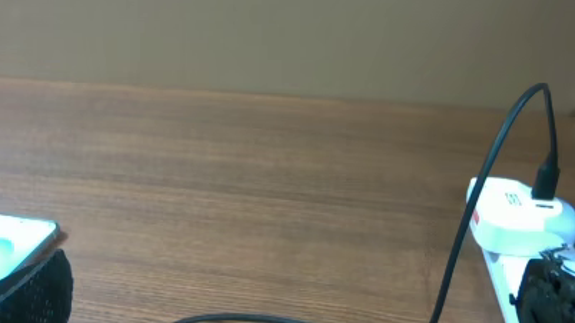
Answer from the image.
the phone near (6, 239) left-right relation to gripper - left
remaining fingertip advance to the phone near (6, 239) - 21.2 cm
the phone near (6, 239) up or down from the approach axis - down
